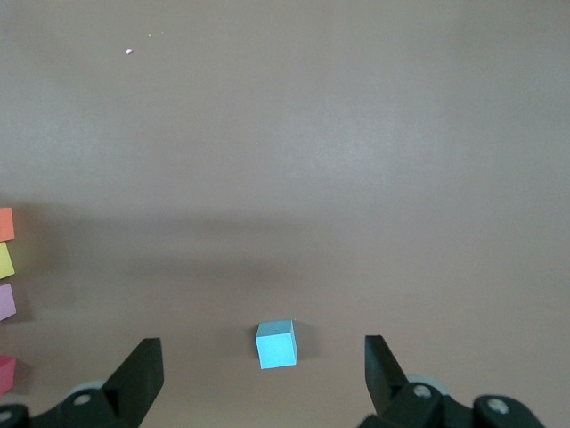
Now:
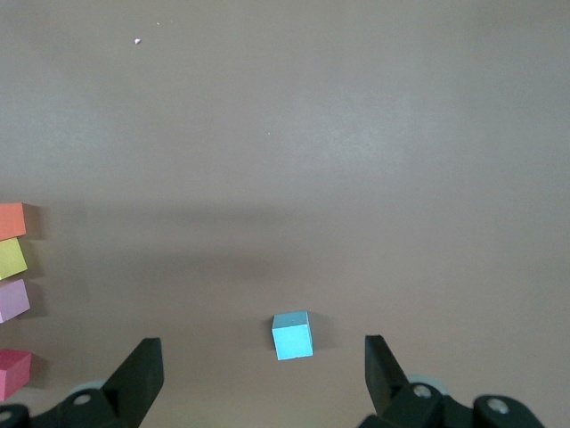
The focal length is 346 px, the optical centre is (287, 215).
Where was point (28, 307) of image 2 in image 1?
[14, 311]
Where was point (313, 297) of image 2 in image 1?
[299, 306]
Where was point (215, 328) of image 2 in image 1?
[201, 336]
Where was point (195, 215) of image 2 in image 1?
[182, 222]
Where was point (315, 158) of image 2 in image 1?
[301, 167]
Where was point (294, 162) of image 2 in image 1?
[280, 171]
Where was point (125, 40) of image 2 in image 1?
[116, 50]
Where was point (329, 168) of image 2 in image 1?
[315, 177]
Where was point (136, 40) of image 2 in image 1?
[128, 51]
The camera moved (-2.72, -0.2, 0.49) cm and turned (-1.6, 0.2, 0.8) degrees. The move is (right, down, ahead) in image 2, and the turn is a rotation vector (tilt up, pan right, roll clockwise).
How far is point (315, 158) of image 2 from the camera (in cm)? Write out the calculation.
Match in image 1: (301, 167)
Lens distortion: small
Without the rotation = (301, 167) rotated by (1.6, -0.2, -0.8) degrees = (299, 157)
Parallax in x = 299 - 315 = -16 px
Pixels from centre = 299 - 287 = 12 px
Depth = (focal length × move right - pixels from centre × move ahead) / parallax = (346 × (-2.72) - 12 × 0.49) / (-16) = (-941.12 - 5.88) / (-16) = -947 / (-16) = 59.2 cm
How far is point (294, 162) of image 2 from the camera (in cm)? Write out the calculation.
Match in image 1: (280, 171)
Lens distortion: small
Without the rotation = (280, 171) rotated by (1.6, -0.2, -0.8) degrees = (278, 161)
Parallax in x = 278 - 294 = -16 px
Pixels from centre = 278 - 287 = -9 px
Depth = (focal length × move right - pixels from centre × move ahead) / parallax = (346 × (-2.72) - (-9) × 0.49) / (-16) = (-941.12 - (-4.41)) / (-16) = -936.71 / (-16) = 58.5 cm
